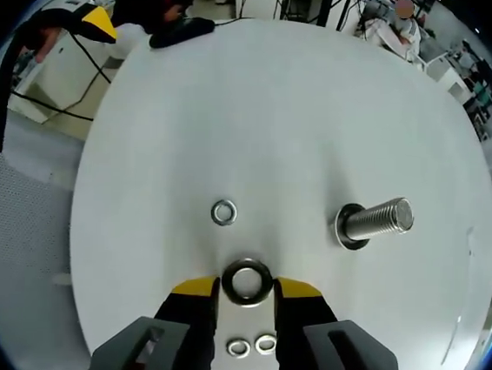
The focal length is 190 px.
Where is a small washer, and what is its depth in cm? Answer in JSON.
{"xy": [223, 211], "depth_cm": 13.4}
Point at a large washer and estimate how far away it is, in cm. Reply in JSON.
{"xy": [247, 280], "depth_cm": 12.1}
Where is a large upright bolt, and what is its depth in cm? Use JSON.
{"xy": [374, 223], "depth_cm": 8.3}
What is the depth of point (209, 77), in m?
0.171
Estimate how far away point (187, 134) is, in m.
0.152
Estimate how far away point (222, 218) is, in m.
0.133
